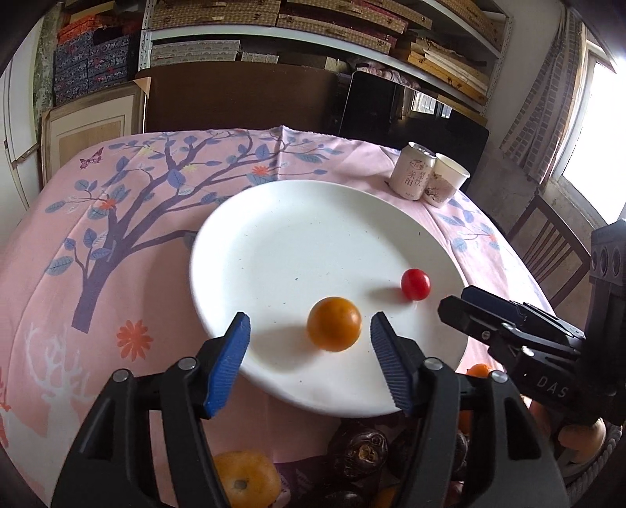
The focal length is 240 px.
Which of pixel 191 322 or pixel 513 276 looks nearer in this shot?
pixel 191 322

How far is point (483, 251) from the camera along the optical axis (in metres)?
0.321

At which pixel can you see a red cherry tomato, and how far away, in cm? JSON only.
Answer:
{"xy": [416, 283], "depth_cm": 20.6}

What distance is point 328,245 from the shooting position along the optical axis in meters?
0.248

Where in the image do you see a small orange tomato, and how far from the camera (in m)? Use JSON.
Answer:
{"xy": [333, 324], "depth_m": 0.142}

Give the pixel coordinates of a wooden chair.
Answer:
(556,249)

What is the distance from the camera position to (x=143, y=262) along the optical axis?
186 mm

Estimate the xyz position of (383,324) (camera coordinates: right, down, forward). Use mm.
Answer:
(33, 30, 103)

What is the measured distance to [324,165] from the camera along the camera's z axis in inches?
15.37

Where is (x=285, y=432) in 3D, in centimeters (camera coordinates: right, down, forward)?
(-1.6, 11.4, 12.6)

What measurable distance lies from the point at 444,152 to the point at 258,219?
129.8cm

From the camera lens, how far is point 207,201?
267 millimetres

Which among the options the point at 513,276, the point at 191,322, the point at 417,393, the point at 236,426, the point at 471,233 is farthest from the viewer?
the point at 471,233

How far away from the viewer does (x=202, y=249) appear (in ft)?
0.568

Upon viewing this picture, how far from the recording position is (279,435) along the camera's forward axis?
12.4cm

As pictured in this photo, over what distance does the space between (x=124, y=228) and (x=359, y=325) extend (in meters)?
0.255

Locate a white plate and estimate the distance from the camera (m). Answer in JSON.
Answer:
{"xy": [313, 243], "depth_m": 0.247}

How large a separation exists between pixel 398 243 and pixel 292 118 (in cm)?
89.8

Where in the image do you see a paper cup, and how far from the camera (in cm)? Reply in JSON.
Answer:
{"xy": [446, 179], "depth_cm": 34.7}

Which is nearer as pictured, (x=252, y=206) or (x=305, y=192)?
(x=252, y=206)

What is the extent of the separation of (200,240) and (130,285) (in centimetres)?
8.1

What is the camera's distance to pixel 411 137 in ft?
3.316

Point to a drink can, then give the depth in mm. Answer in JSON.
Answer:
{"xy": [414, 170], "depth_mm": 345}
